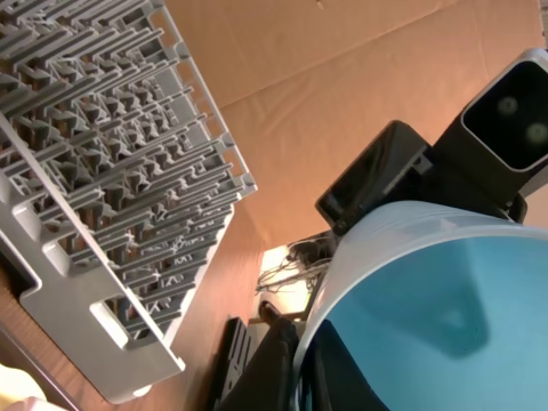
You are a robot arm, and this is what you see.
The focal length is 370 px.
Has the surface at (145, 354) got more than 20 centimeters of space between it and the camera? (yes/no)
yes
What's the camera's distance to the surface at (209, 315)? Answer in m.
0.664
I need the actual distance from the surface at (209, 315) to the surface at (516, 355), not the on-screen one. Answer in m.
0.597
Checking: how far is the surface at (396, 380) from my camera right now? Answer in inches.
5.0
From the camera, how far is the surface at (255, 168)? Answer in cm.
94.9
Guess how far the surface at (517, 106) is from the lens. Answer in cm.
16.6
